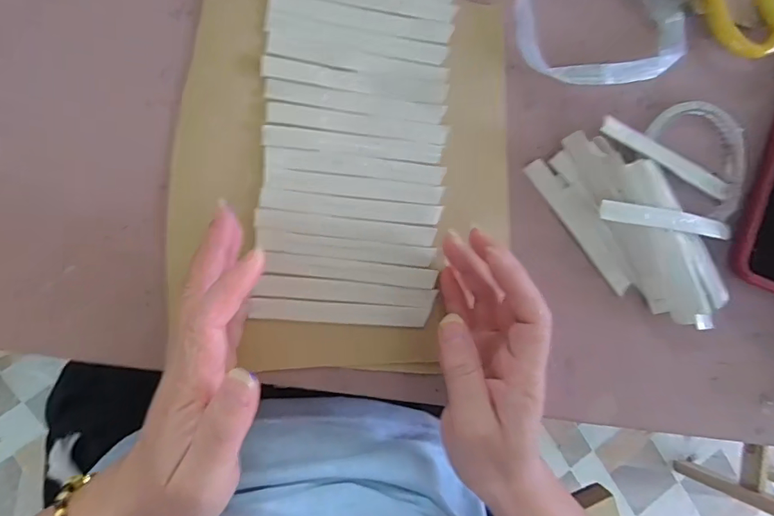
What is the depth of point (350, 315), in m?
0.29
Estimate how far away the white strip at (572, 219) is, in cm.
32.0
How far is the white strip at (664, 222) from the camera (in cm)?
31.5
